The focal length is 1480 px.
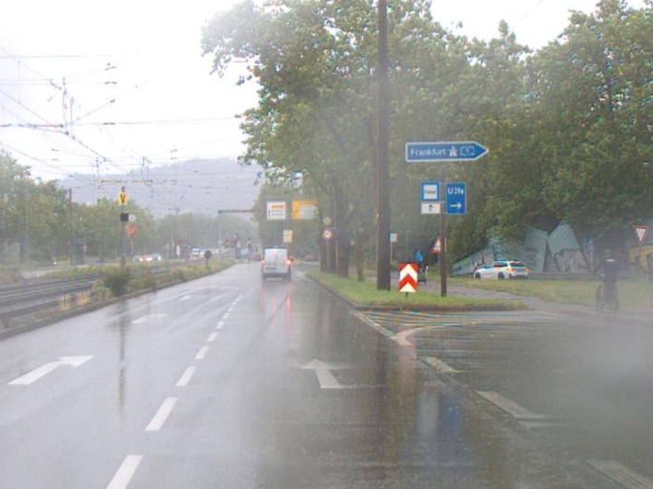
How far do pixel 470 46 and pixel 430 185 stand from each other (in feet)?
43.7

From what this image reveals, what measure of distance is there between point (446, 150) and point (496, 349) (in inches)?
233

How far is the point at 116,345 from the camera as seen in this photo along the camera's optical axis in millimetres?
51193

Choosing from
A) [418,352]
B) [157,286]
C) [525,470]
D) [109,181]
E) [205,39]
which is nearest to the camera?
[418,352]

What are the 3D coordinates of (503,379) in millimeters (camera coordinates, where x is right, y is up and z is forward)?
(5294, -3853, 44489)

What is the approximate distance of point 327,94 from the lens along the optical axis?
57.6 meters

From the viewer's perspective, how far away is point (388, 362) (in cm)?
4481

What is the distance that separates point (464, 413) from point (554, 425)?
267 centimetres

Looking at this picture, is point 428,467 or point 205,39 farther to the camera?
point 205,39

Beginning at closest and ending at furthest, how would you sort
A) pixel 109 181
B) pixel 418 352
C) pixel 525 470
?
pixel 418 352 < pixel 525 470 < pixel 109 181

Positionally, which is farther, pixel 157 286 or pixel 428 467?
pixel 157 286

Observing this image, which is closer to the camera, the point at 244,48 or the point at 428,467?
the point at 428,467

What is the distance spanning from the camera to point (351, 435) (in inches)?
1761

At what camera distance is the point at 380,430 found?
4479 cm

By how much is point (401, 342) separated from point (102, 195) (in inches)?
570

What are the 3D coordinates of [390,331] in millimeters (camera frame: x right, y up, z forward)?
(1782, -2344, 41535)

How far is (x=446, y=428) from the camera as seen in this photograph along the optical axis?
147ft

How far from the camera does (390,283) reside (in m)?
41.5

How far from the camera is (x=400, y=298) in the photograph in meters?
41.3

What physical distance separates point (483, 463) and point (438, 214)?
7.28m

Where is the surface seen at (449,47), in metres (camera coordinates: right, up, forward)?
(5.07, 7.79, 61.23)

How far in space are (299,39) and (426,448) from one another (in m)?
19.2

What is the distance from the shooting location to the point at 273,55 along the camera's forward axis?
63.4 meters
